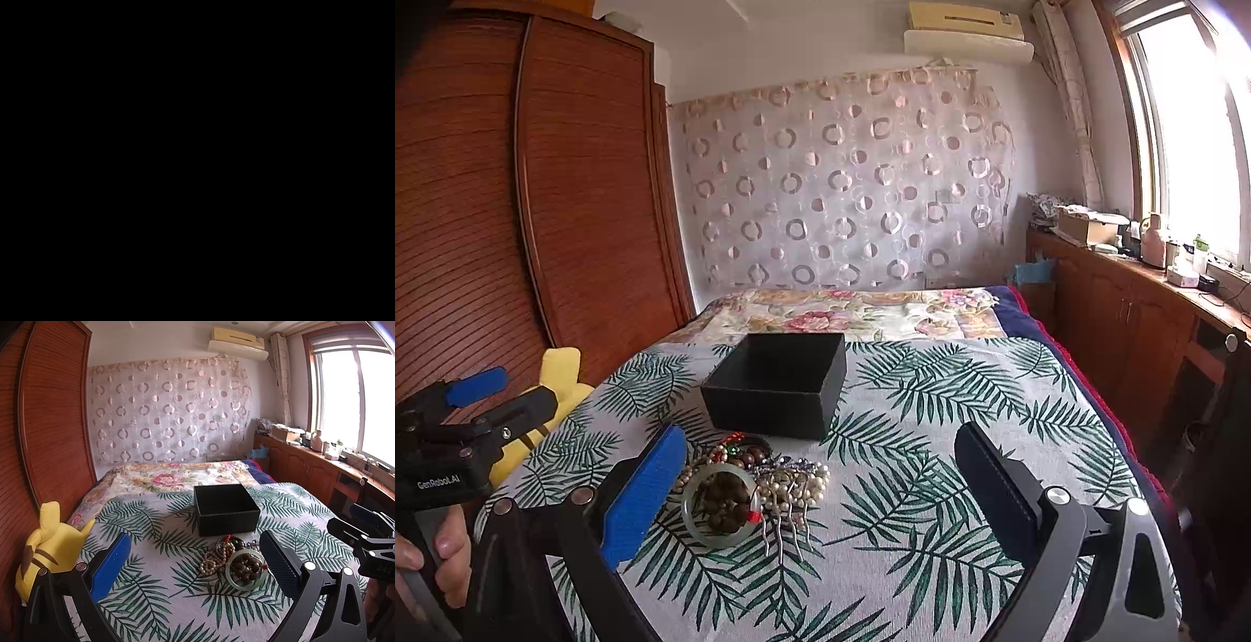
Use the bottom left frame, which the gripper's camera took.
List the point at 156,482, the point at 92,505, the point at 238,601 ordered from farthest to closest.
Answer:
the point at 156,482 > the point at 92,505 > the point at 238,601

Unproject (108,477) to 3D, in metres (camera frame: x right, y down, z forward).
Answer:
(-0.776, -0.041, 1.229)

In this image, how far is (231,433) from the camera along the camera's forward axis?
220.1 centimetres

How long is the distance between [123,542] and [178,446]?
7.061 feet

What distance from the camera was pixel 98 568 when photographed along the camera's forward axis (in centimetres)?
6.2

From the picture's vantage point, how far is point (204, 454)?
7.492ft

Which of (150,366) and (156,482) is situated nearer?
(156,482)

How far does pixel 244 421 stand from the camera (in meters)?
2.16

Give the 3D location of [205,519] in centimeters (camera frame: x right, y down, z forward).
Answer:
(1.5, 7.2, 29.4)

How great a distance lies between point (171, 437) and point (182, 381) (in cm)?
80.4

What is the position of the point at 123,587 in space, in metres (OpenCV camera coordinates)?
(-0.120, 0.171, 0.197)

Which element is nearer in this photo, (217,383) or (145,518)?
(145,518)

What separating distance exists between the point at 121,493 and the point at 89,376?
75.72 inches

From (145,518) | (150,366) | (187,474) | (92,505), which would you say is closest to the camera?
(145,518)

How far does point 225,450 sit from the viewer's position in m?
2.28

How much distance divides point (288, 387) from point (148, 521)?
2.41 m

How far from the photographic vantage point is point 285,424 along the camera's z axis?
6.173 feet

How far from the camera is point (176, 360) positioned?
167.2cm

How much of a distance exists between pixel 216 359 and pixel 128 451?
180.3 centimetres

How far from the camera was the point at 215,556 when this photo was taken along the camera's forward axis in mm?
266

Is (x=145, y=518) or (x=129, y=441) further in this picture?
(x=129, y=441)

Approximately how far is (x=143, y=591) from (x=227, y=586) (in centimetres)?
13.3

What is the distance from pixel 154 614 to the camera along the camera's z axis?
0.16m
